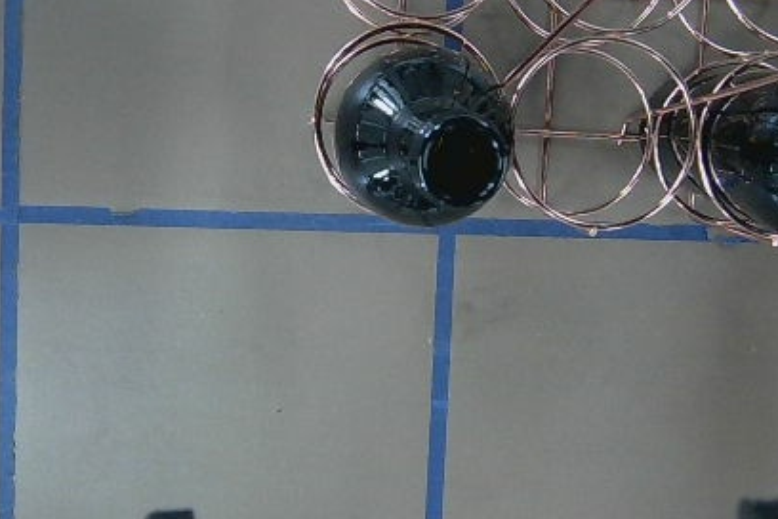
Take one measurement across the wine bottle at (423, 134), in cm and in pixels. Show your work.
Real span ≈ 6.8 cm
Endpoints: (423, 48), (423, 224)
Span in pixels = 224 - 48 = 176 px
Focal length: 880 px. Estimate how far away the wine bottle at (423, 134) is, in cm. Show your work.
Distance = focal length × real span / span in pixels = 880 × 6.8 / 176 = 34.0 cm
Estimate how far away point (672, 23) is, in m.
0.500
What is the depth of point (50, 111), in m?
0.484
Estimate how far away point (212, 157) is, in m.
0.491
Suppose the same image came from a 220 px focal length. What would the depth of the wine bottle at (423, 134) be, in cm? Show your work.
Distance = focal length × real span / span in pixels = 220 × 6.8 / 176 = 8.5 cm
